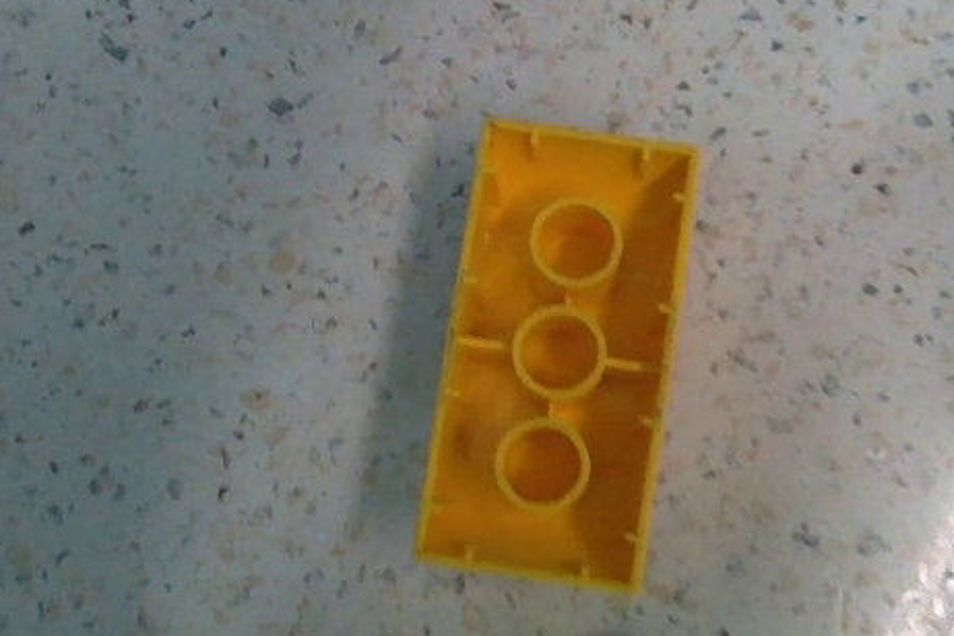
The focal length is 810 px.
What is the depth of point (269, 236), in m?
0.137
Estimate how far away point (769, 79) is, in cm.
13.8
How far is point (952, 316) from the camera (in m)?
0.135
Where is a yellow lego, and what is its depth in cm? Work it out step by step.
Position in the image: (544, 455)
Endpoints: (527, 574), (594, 135)
Span in pixels = √((594 − 527)² + (574 − 135)²) = 444 px
Physical span ≈ 6.4 cm
Distance from the camera = focal length × physical span / span in pixels = 810 × 6.4 / 444 = 11.7 cm
